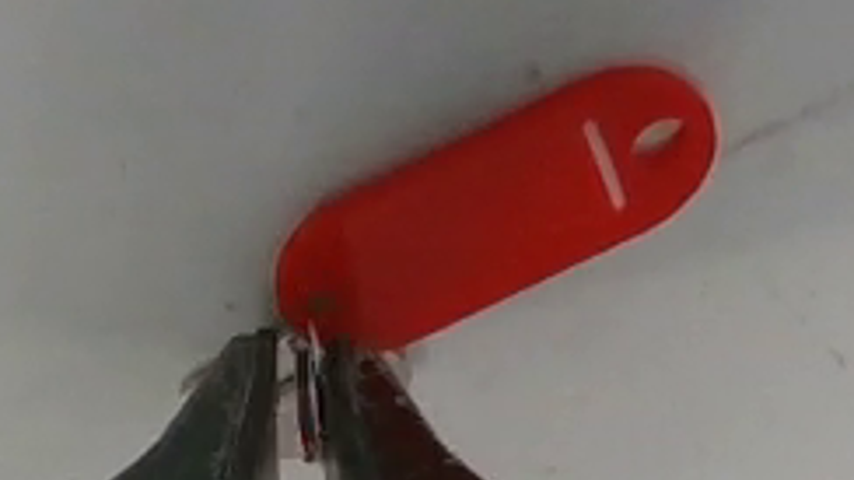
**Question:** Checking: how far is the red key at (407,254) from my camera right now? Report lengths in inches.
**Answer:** About 6 inches.

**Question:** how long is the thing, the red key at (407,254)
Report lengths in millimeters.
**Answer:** around 50 millimeters

